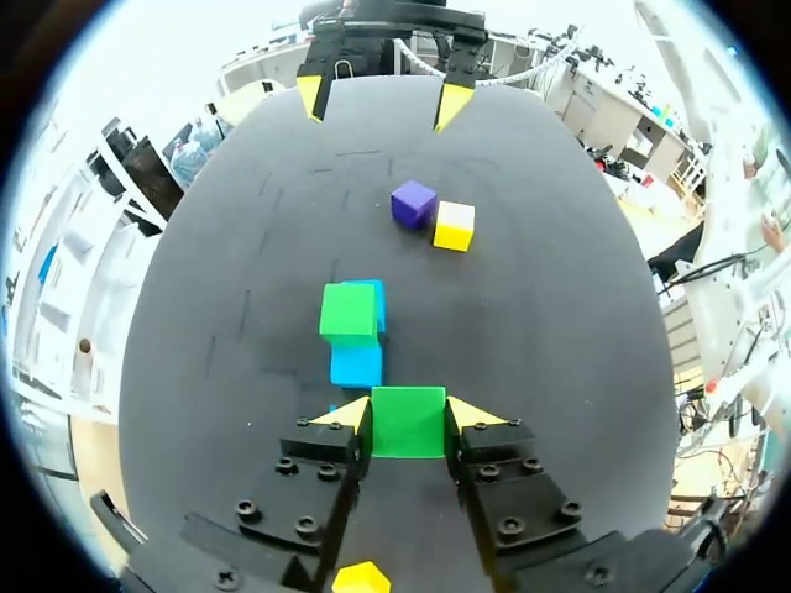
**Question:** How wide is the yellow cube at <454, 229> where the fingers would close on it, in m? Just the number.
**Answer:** 0.030

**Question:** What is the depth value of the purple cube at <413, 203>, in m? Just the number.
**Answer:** 0.213

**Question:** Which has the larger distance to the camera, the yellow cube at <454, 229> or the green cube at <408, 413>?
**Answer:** yellow cube

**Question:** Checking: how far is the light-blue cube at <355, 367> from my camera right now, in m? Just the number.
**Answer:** 0.159

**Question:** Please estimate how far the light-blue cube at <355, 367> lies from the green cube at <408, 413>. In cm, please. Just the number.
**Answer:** 6.8

